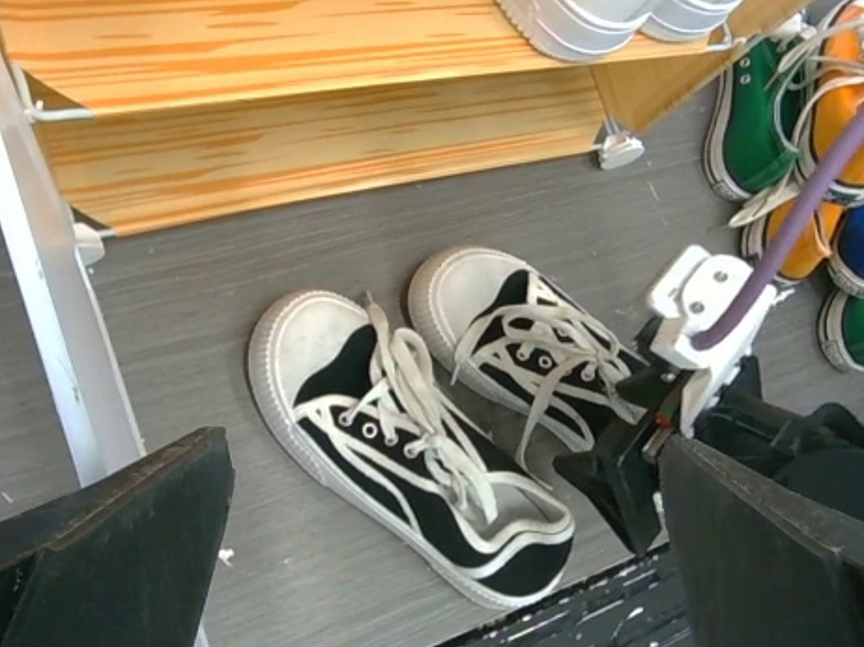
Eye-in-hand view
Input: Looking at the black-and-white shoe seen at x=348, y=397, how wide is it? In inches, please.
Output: 3.4 inches
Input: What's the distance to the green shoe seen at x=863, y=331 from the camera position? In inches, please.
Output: 24.0 inches
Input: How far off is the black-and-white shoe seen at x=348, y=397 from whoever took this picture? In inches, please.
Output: 17.2 inches
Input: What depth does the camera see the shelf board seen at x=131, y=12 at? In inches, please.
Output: 12.8 inches
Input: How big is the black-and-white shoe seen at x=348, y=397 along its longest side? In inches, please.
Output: 9.4 inches
